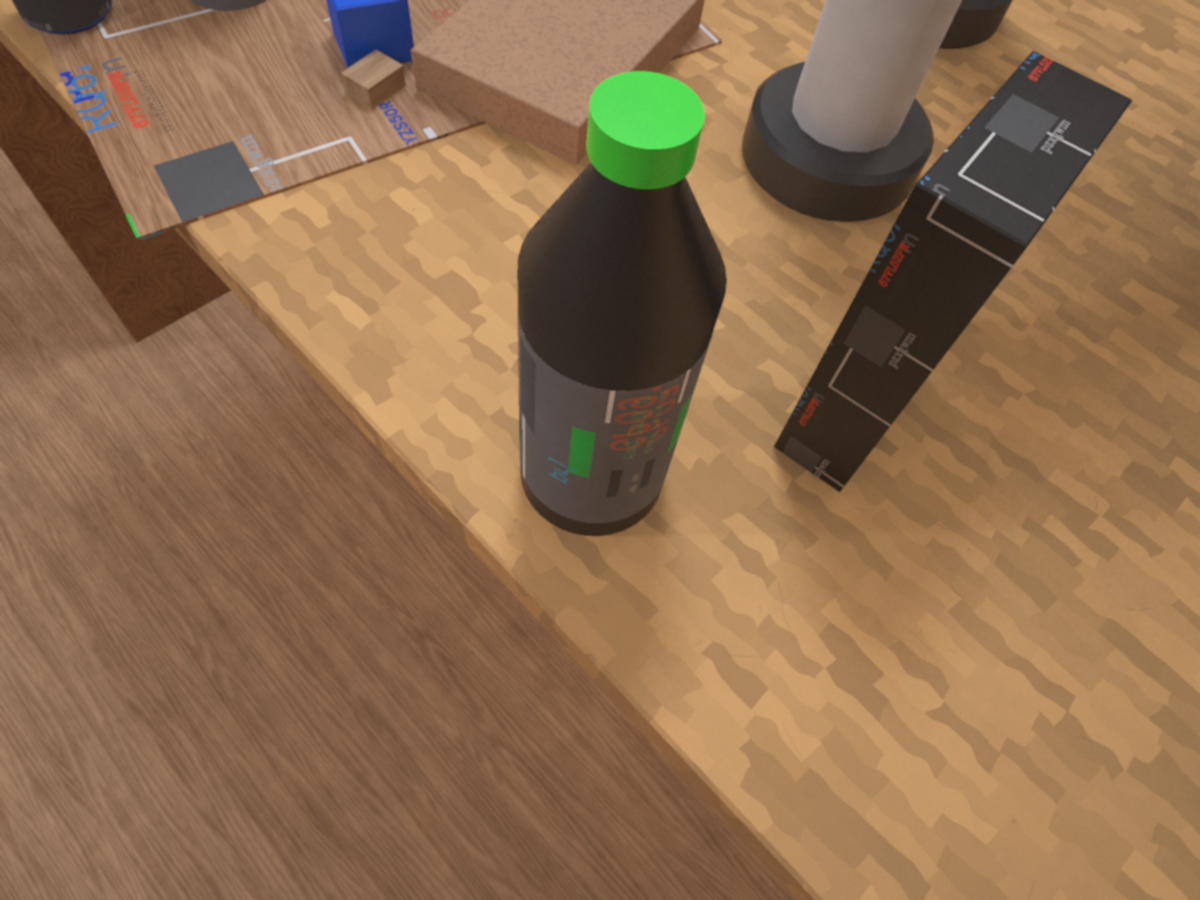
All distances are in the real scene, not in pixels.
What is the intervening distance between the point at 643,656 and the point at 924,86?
1.440ft

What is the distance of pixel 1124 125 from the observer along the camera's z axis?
0.544m

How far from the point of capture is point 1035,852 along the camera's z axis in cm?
31.7

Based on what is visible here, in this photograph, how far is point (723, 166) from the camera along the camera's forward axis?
0.493 meters

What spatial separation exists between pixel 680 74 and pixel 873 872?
18.42 inches

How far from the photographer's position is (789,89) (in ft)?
1.572

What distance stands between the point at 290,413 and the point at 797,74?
961 mm

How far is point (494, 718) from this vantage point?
3.400 feet

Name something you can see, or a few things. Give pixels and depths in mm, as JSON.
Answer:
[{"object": "box", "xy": [947, 258], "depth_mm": 263}, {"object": "bottle", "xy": [616, 311], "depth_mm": 239}]

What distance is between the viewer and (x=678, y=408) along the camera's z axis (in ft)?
0.957

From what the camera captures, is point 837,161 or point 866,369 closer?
point 866,369

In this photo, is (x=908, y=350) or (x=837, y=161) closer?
(x=908, y=350)

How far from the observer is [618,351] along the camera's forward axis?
0.805 ft

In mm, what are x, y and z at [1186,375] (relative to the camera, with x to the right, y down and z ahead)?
(320, -41, 442)

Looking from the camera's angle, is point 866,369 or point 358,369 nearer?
point 866,369

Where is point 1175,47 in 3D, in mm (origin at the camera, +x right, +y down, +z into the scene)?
(421, -294, 593)

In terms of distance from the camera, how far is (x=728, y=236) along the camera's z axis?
0.465 m

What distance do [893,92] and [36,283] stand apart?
1.384 metres
